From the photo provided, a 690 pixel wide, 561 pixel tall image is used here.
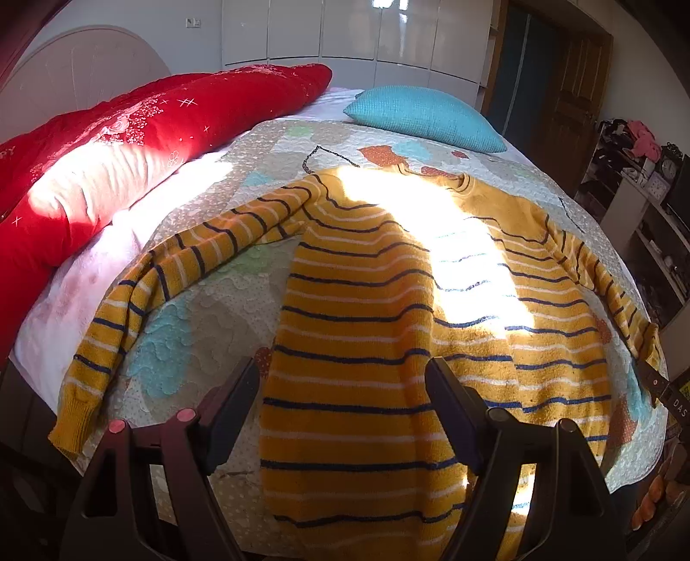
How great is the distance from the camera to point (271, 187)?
0.372 meters

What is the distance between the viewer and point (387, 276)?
0.252m

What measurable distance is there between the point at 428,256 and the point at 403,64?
6.799 ft

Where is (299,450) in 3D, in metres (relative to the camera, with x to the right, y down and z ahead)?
(-0.027, 0.102, 0.143)

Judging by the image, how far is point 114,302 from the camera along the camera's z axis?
168 mm

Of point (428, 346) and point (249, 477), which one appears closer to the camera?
point (249, 477)

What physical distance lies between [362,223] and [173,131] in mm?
391

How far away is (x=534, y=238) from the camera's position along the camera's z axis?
1.075 feet

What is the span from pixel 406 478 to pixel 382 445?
3.0 centimetres

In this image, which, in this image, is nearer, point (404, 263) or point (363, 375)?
point (363, 375)

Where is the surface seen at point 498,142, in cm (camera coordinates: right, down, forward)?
(40.9, -38.4, 53.0)

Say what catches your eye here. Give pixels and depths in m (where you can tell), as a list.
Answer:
- ribbed cuff [71, 432]
- blue pillow [427, 117]: 0.534 m
- patterned quilt [194, 328]: 0.202 m
- yellow sweater [367, 302]: 0.235 m
- red bolster [130, 143]

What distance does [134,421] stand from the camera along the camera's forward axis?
0.138 meters

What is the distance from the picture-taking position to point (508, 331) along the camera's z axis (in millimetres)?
208

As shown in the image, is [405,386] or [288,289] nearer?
[405,386]

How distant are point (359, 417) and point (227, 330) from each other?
0.127m

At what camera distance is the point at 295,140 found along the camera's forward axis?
50.2 centimetres

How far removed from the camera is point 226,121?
460 millimetres
